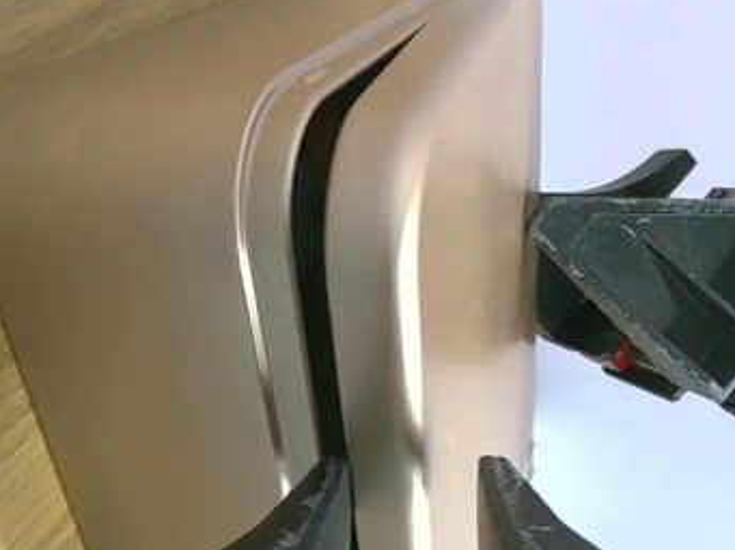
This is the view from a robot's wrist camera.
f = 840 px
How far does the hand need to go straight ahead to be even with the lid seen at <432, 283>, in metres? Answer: About 0.020 metres along the axis.
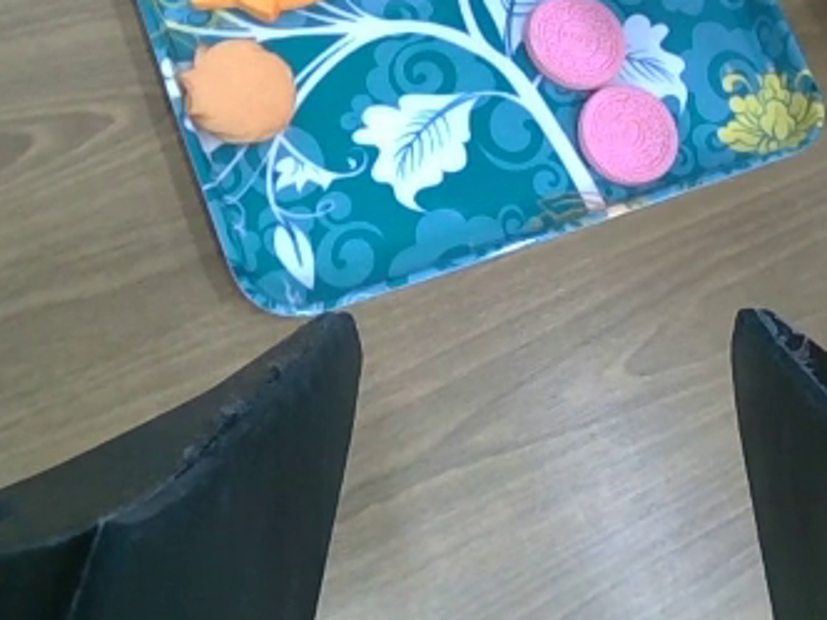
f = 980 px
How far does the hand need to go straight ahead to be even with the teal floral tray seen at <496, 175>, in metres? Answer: About 0.178 metres along the axis.
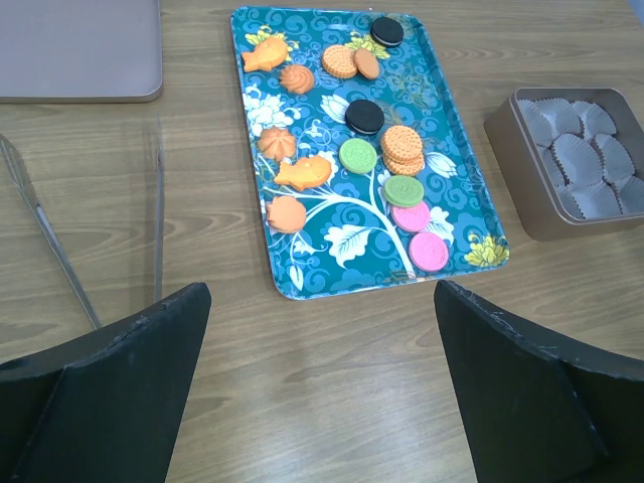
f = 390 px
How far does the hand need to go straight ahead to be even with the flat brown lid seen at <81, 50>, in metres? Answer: About 0.348 metres along the axis.
